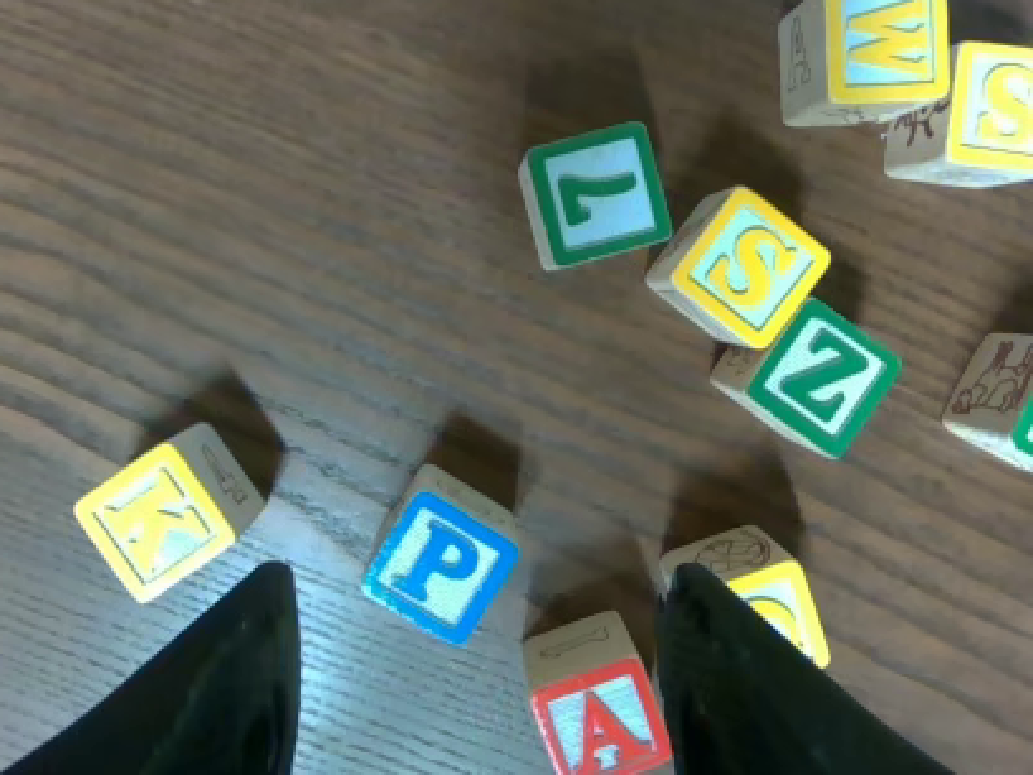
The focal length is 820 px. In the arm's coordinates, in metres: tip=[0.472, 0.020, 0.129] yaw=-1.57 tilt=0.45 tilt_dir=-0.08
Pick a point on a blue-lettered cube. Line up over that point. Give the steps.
Blue-lettered cube: at (448, 538)
Going straight down, the gripper lands at: (451, 436)
Offset right in the picture: about -0.001 m
Offset up in the picture: about -0.021 m
Picture right, in the arm's axes = (cos(yaw), sin(yaw)) = (cos(-1.57), sin(-1.57)) = (0.001, -1.000)
Picture up, in the arm's axes = (-sin(yaw), cos(yaw)) = (1.000, 0.001)
Move = offset right * picture right + offset up * picture up = -0.001 * (0.001, -1.000) + (-0.021) * (1.000, 0.001) = (-0.021, 0.001) m
Target = tip + move = (0.472, 0.020) + (-0.021, 0.001) = (0.451, 0.021) m
Distance to move = sqrt((-0.021)^2 + 0.001^2) = 0.021 m
Already lined up (within 0.02 m)? 0.021 >= 0.02, so no
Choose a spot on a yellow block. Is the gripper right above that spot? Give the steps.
Yellow block: at (150, 518)
Going straight down, the gripper lands at: (451, 436)
Offset right in the picture: about -0.073 m
Offset up in the picture: about -0.017 m
Picture right, in the arm's axes = (cos(yaw), sin(yaw)) = (cos(-1.57), sin(-1.57)) = (0.001, -1.000)
Picture up, in the arm's axes = (-sin(yaw), cos(yaw)) = (1.000, 0.001)
Move = offset right * picture right + offset up * picture up = -0.073 * (0.001, -1.000) + (-0.017) * (1.000, 0.001) = (-0.017, 0.073) m
Target = tip + move = (0.472, 0.020) + (-0.017, 0.073) = (0.455, 0.093) m
Distance to move = sqrt((-0.017)^2 + 0.073^2) = 0.075 m
Lined up (within 0.02 m)? 0.075 >= 0.02, so no
